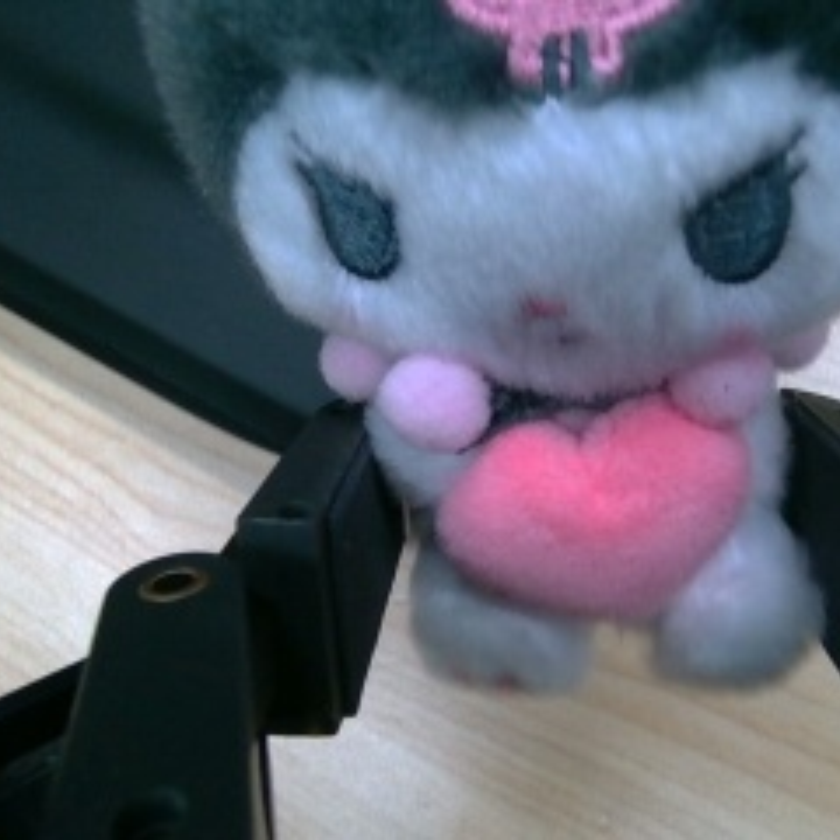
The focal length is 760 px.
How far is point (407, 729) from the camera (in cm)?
18.1
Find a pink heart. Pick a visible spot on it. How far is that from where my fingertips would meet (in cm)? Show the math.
Where the fingertips would meet: pixel (583, 464), depth ≈ 11.2 cm
Pink heart: pixel (582, 516), depth ≈ 7.7 cm
Ahead = object depth − fingertip depth = 7.7 − 11.2 = -3.5 cm
Right of the fingertips ≈ -0.3 cm
Down from the fingertips ≈ 0.3 cm
Total distance = √(ahead² + right² + down²) = √((-3.5)² + (-0.3)² + 0.3²) = 3.5 cm
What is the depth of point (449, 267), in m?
0.071
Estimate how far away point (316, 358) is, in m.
0.193
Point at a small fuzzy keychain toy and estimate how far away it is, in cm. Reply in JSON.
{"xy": [572, 201], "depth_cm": 6.5}
